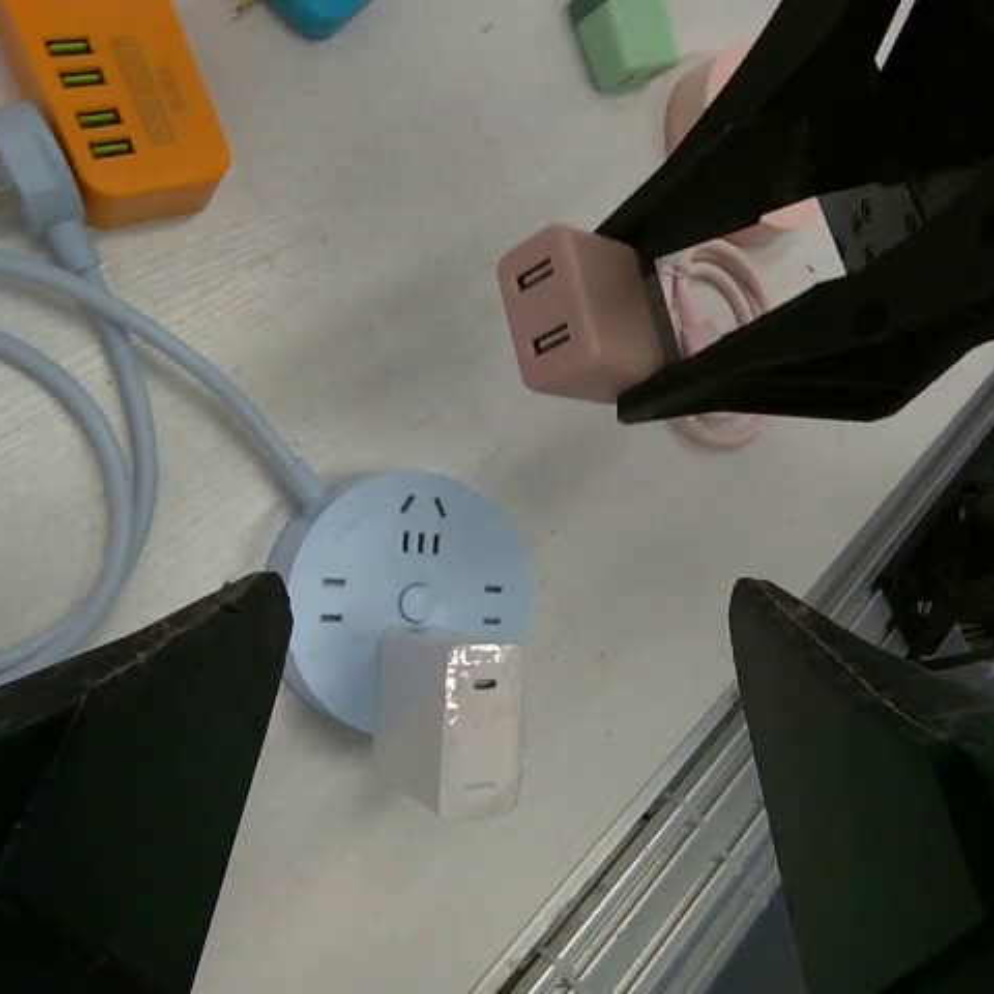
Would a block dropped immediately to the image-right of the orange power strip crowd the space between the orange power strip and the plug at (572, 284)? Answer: yes
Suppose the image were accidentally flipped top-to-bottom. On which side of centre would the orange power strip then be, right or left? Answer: left
